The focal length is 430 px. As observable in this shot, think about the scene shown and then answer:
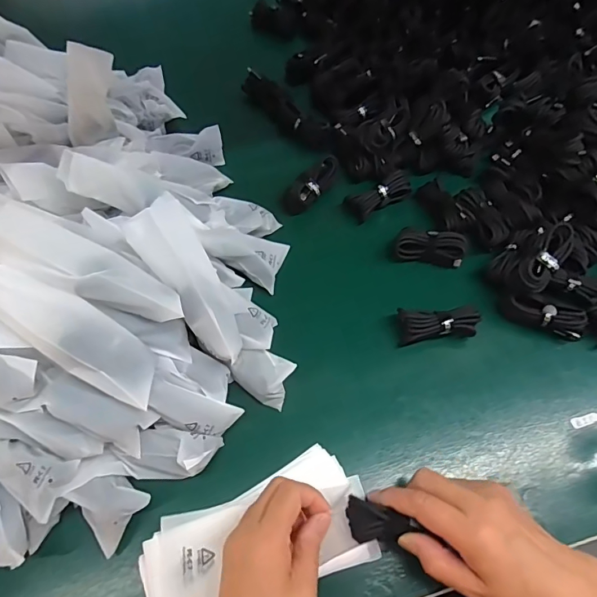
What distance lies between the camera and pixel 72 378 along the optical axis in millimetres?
346

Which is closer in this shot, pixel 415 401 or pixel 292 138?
pixel 415 401

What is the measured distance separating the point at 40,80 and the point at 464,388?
1.911 ft

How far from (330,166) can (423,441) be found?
0.323 m

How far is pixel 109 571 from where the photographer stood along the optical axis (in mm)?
354

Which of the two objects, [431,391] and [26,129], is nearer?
[431,391]

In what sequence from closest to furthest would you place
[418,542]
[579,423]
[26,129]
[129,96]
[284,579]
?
[284,579]
[418,542]
[579,423]
[26,129]
[129,96]

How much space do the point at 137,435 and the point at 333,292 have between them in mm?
254

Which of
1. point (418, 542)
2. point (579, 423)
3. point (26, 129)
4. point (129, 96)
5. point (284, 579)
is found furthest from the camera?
point (129, 96)

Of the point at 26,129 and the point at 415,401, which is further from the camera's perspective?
the point at 26,129

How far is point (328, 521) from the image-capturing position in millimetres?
321

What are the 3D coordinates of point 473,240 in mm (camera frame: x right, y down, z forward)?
(196, -65, 484)

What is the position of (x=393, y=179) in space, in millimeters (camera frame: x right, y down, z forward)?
(111, -138, 500)

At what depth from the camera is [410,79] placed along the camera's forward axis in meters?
0.554

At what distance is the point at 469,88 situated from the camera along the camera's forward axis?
55.8 cm

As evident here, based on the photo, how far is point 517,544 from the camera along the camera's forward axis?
288 millimetres

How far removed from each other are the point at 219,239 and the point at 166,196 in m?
0.067

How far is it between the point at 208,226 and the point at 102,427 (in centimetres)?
22.7

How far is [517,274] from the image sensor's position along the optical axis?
41.7cm

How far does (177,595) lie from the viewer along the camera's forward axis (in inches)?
12.95

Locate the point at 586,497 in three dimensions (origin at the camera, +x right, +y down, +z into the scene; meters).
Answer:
(0.246, 0.170, 0.369)

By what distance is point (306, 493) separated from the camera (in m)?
0.320

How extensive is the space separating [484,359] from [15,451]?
421 millimetres
